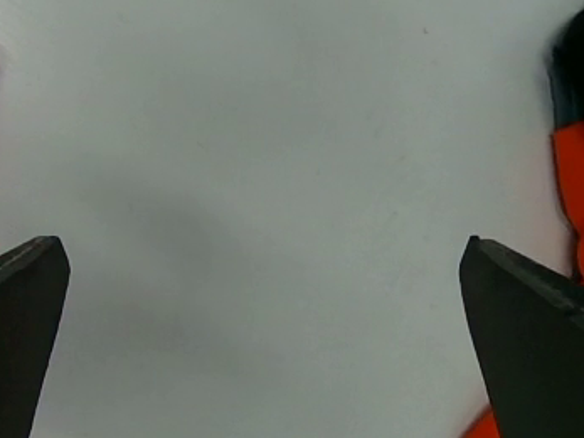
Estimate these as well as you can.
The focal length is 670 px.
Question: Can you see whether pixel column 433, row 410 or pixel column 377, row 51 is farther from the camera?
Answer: Pixel column 433, row 410.

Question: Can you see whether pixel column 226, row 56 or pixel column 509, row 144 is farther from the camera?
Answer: Pixel column 509, row 144.

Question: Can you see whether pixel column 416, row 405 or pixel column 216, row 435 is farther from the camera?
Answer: Pixel column 416, row 405.

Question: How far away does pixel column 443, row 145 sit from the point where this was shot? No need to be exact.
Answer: 388 mm.

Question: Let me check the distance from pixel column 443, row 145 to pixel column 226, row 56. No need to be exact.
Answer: 145 mm.

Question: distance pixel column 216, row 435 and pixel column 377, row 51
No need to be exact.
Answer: 217 mm.

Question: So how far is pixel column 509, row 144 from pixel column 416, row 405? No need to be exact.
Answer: 168 mm.

